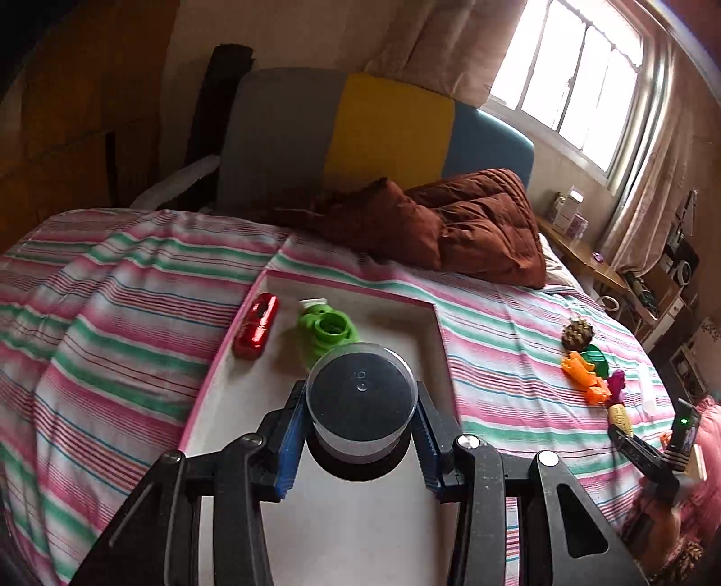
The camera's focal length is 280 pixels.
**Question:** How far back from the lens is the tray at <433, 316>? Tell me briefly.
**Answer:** Depth: 287 millimetres.

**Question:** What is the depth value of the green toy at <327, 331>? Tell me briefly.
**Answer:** Depth: 230 millimetres.

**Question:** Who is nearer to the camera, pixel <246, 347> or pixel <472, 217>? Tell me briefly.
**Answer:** Pixel <246, 347> is nearer the lens.

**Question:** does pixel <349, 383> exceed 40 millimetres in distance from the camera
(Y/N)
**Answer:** Y.

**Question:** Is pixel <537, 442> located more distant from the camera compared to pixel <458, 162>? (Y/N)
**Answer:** N.

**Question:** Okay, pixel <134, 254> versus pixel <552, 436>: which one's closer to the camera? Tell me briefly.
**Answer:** Pixel <552, 436> is nearer the lens.

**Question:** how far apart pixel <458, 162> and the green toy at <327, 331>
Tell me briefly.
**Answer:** About 856 millimetres apart.

